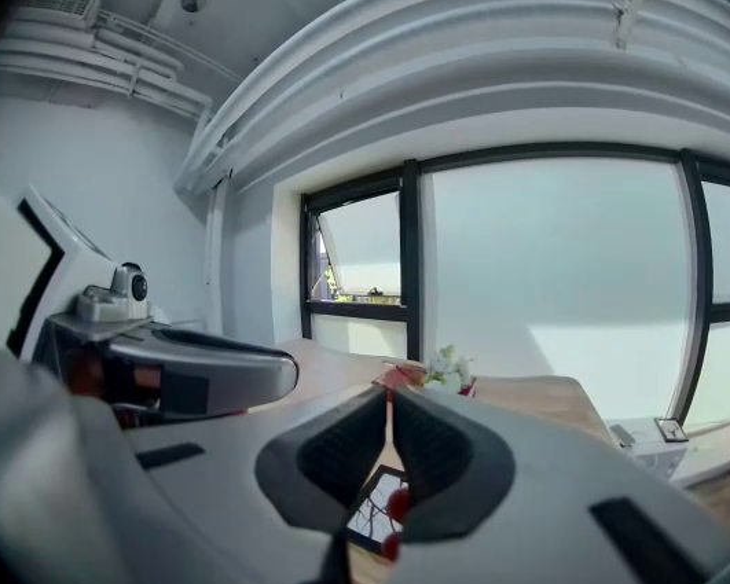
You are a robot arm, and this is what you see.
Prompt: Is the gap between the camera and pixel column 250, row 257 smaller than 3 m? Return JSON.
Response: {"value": true}

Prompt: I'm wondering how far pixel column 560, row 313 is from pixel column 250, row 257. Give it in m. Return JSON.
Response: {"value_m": 2.050}

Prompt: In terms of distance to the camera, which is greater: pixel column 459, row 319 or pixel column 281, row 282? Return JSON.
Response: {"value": "pixel column 281, row 282"}

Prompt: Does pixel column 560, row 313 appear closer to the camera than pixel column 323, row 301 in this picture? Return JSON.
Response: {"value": true}

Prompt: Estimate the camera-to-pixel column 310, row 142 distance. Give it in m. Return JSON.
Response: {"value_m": 1.125}

